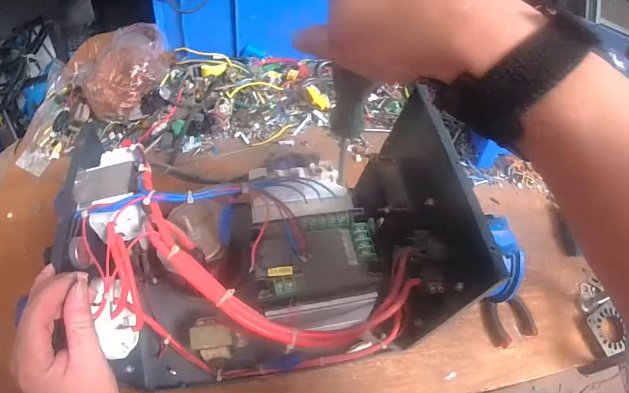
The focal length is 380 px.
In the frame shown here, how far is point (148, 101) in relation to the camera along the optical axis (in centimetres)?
58.1

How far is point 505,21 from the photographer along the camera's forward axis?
12.6 centimetres

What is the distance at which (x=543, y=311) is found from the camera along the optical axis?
1.374 feet

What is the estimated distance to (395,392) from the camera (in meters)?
0.364

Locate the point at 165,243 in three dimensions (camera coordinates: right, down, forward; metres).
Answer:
(-0.110, 0.031, 0.262)

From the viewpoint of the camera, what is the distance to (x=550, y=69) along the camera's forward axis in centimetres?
11.8

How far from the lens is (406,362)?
1.265 feet

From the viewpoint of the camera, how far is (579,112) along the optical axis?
0.114 m

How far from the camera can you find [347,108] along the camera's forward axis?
0.911 feet

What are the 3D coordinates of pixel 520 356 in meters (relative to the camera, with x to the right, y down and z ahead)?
(0.246, 0.195, 0.386)

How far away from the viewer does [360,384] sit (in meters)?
0.369

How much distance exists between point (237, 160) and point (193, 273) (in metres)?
0.298

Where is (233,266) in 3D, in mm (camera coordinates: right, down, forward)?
(-85, 69, 381)
